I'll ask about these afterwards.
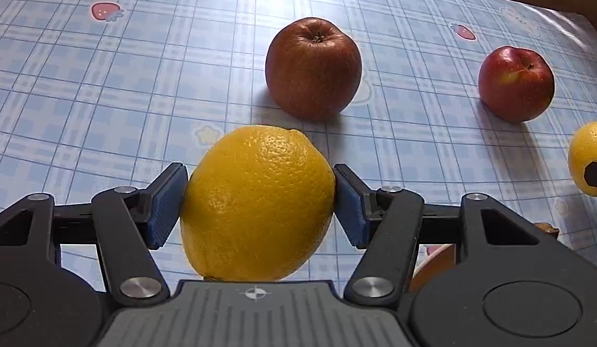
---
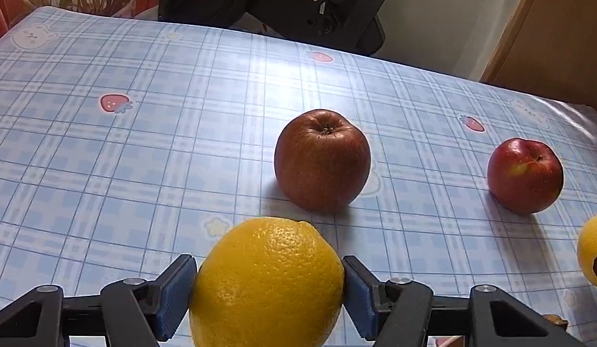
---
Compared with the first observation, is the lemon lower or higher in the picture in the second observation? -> lower
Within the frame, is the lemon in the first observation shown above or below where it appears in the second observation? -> above
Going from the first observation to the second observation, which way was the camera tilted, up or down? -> up
